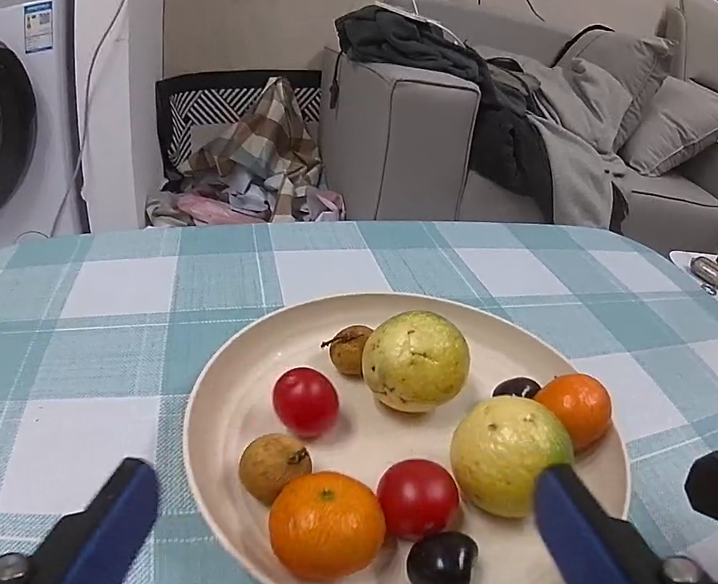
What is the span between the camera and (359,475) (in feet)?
0.66

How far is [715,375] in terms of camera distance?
0.970ft

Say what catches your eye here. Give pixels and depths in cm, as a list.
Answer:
- round cream plate (231, 402): 21.9 cm

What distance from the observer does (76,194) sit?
3.264 feet

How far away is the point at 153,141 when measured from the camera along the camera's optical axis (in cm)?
128.7

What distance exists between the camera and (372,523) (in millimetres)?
151

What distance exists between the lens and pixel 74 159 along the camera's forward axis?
0.96 m

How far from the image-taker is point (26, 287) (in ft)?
0.98

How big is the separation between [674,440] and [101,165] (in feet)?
3.75

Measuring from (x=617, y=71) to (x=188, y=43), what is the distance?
1.27 m

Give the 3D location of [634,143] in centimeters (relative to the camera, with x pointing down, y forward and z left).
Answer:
(-44.6, 123.5, -80.3)

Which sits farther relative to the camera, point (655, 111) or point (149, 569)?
point (655, 111)

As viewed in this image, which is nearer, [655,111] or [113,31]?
[113,31]

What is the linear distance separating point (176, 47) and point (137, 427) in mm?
1469

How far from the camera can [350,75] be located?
1.09 m

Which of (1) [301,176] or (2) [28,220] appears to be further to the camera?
(1) [301,176]

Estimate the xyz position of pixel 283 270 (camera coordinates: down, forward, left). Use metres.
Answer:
(-0.016, 0.350, 0.054)

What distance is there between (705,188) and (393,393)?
5.243 feet
